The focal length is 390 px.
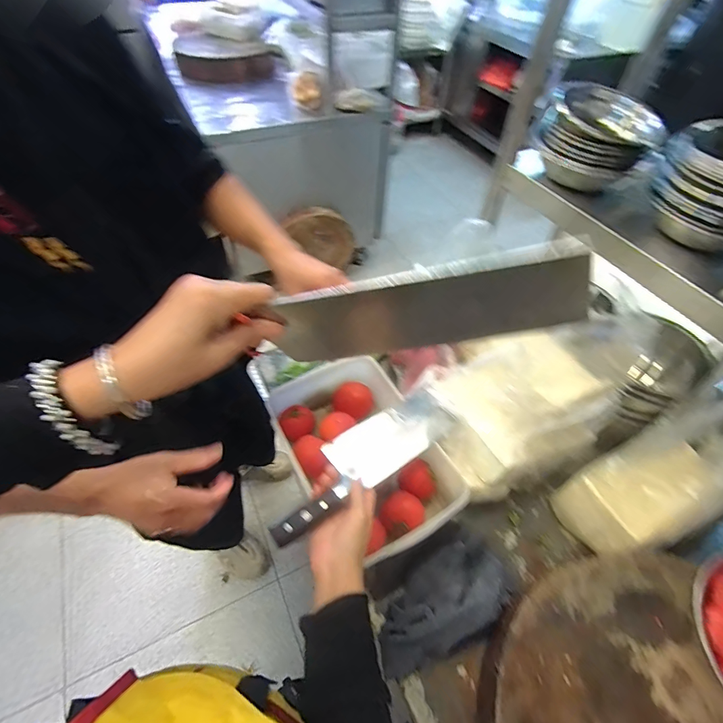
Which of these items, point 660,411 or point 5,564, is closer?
point 660,411

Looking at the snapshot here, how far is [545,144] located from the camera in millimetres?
633

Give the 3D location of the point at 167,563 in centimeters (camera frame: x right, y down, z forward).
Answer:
(-59.7, 62.0, 120.2)

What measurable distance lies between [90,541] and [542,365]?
1.414 meters

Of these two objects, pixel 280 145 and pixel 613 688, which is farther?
pixel 280 145

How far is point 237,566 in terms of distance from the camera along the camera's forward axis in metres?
1.189

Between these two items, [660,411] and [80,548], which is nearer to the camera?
[660,411]

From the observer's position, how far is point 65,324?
0.420m

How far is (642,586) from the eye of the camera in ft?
1.492

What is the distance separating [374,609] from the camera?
1.706ft

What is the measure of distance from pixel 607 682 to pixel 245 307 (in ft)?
1.700

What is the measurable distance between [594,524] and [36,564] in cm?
152.4

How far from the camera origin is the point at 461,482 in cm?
55.9

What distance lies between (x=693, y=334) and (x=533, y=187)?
34.3cm

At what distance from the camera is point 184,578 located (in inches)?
46.37

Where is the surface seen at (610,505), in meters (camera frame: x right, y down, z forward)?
(0.327, 0.190, 0.514)

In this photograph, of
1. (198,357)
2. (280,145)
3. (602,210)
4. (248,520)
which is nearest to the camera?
(198,357)

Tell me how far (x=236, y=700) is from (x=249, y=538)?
96.8 centimetres

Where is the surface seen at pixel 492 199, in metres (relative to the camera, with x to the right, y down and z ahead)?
(0.241, -0.299, 0.721)

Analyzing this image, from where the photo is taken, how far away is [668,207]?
546mm

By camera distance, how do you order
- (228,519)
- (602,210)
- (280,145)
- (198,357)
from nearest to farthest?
(198,357), (602,210), (228,519), (280,145)

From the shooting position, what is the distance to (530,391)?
540 mm

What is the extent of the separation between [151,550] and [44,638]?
32.1 cm
